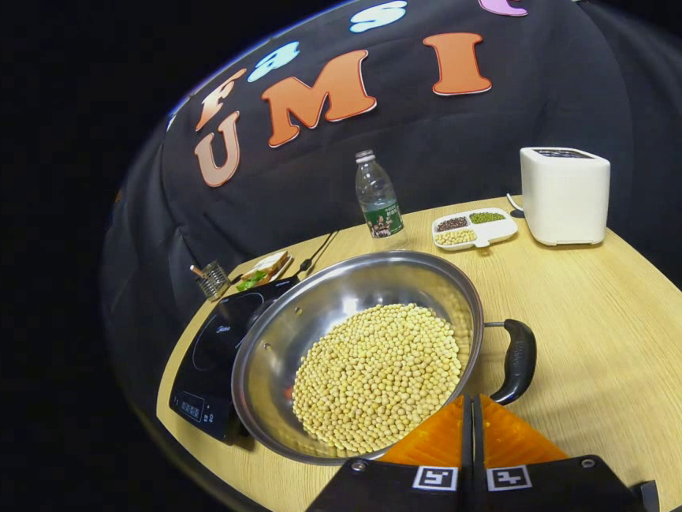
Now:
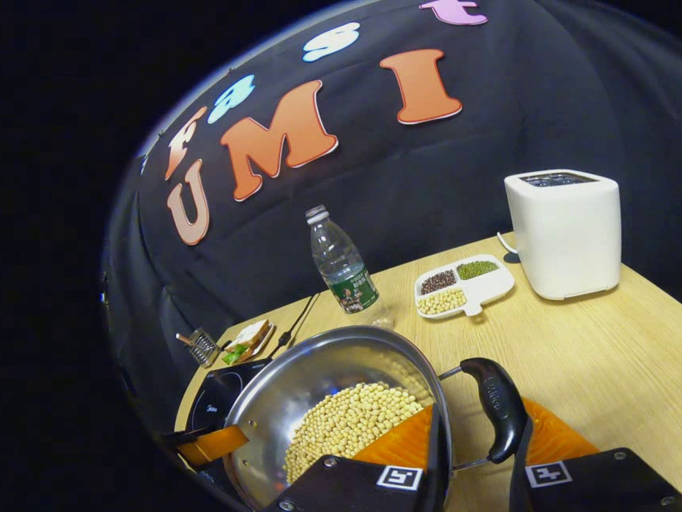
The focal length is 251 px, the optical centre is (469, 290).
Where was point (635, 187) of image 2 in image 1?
[637, 173]
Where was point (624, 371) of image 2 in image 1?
[597, 298]
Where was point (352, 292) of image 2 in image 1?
[385, 219]
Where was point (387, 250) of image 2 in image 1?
[406, 199]
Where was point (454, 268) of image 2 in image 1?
[467, 215]
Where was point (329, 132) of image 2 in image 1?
[370, 94]
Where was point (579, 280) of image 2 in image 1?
[569, 231]
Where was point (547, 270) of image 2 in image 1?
[546, 222]
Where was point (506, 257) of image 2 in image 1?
[512, 212]
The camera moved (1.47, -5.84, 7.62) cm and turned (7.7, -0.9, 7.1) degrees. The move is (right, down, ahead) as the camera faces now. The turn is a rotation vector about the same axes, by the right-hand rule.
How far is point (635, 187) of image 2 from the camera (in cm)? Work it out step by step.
In image 1: (637, 173)
Lens distortion: too large to triangulate
Estimated depth: about 53.9 cm
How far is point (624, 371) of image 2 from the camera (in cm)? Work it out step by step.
In image 1: (597, 298)
Lens distortion: too large to triangulate
Estimated depth: about 19.5 cm
